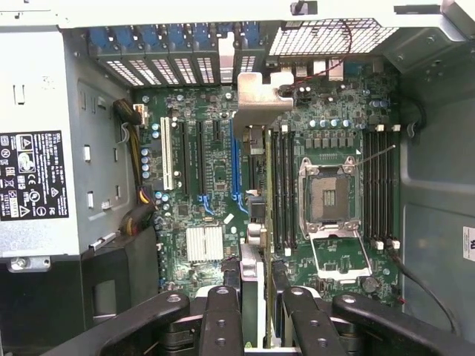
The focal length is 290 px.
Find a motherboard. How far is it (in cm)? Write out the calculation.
Position in the image: (330, 168)
Opposite edges: (147, 183), (398, 183)
Apparent size = 398 - 147 = 251 px
Physical size ≈ 31.2 cm
Distance = focal length × physical size / apparent size = 290 × 31.2 / 251 = 36.0 cm
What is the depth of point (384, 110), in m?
0.36
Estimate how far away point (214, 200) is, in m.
0.36
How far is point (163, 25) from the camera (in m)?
0.23
